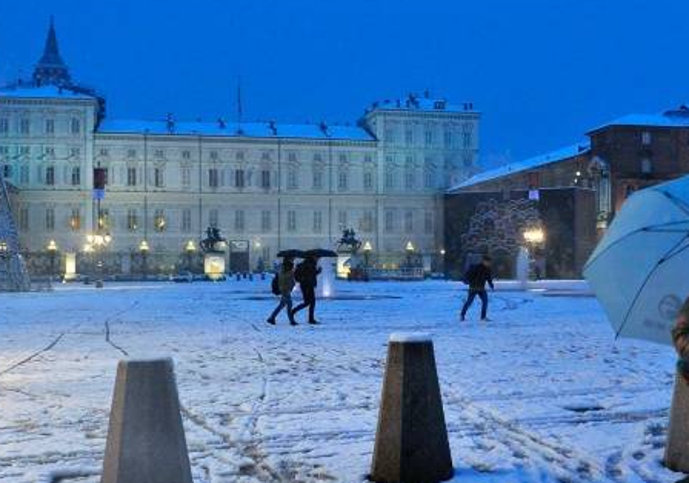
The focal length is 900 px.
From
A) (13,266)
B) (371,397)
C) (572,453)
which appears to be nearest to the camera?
(572,453)

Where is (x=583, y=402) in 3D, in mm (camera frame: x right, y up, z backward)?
(2451, -1648, -8988)

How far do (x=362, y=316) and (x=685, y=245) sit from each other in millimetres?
18482

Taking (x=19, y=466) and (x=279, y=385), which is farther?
(x=279, y=385)

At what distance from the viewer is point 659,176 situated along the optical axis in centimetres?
6476

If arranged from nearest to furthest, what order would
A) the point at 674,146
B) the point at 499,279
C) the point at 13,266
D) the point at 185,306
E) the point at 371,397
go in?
the point at 371,397 → the point at 185,306 → the point at 13,266 → the point at 499,279 → the point at 674,146

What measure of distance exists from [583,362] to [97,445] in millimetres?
7107

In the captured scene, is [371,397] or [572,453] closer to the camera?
[572,453]

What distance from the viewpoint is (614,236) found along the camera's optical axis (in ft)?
18.2

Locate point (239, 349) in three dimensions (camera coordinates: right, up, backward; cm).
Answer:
(-168, -177, -1499)

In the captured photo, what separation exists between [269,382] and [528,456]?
487 cm

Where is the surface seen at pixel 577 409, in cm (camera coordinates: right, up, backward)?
(227, -164, -855)

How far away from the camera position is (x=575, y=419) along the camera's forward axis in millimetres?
8075

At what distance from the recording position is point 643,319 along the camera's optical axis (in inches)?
216

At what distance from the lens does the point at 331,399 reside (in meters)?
9.56

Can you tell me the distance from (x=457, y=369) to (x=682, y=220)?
6740mm

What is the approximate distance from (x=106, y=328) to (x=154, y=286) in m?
39.7

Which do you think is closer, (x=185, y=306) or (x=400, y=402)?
(x=400, y=402)

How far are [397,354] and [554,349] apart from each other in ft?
28.1

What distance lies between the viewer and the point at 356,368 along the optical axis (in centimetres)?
1206

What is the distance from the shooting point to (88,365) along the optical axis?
13.2 m

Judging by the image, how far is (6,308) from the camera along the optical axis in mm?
29572

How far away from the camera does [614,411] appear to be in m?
8.40
